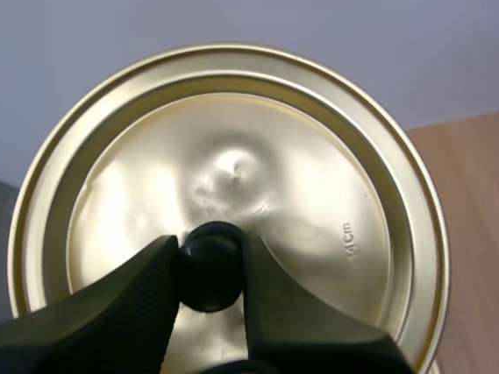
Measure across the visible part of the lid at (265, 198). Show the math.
Real span: about 17.3 cm
Opposite edges: (31, 166), (444, 223)
Apparent span = sqrt((444 - 31)^2 + (223 - 166)^2) = 417 px
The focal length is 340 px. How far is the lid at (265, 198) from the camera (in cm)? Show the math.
Distance from the camera = focal length * real span / apparent span = 340 * 17.3 / 417 = 14.1 cm
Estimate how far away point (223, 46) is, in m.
0.149
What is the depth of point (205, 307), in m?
0.115
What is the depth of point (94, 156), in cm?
15.5
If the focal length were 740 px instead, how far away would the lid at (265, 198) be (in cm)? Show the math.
Distance from the camera = focal length * real span / apparent span = 740 * 17.3 / 417 = 30.7 cm
